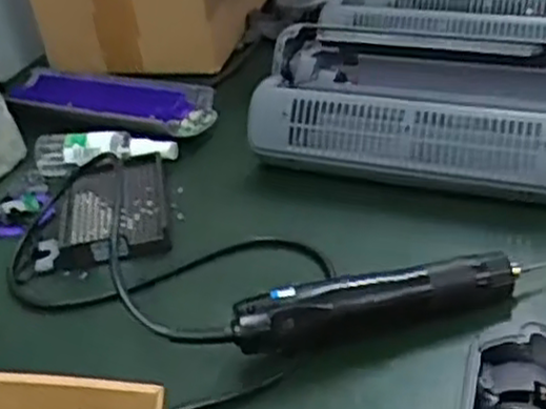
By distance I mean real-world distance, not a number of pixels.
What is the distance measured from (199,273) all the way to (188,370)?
102 mm

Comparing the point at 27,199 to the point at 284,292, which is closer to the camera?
the point at 284,292

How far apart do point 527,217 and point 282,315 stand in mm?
246

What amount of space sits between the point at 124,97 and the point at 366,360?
1.466ft

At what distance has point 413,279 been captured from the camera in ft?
1.724

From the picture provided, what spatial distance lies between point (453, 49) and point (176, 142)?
11.75 inches

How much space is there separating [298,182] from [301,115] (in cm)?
6.3

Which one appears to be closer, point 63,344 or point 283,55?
point 63,344

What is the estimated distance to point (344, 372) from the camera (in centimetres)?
50.4

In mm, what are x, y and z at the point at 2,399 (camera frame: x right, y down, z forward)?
(-151, 109, 446)

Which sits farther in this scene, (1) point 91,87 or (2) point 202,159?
(1) point 91,87

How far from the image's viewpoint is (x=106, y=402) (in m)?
0.432

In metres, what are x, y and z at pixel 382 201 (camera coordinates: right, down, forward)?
(0.096, -0.003, 0.675)

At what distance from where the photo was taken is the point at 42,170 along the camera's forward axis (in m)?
0.768

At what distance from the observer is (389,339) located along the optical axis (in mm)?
523

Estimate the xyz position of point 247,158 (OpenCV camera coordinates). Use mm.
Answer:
(-25, -46, 766)

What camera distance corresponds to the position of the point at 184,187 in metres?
0.729

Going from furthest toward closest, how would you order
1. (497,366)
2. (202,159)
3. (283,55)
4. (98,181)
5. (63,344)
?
(283,55) > (202,159) > (98,181) > (63,344) > (497,366)

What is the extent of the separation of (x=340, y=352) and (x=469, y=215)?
0.199 meters

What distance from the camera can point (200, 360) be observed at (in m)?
0.530

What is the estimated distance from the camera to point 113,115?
0.807 metres

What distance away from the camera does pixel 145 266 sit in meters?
0.646

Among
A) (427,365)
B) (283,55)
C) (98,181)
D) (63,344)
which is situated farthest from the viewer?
(283,55)
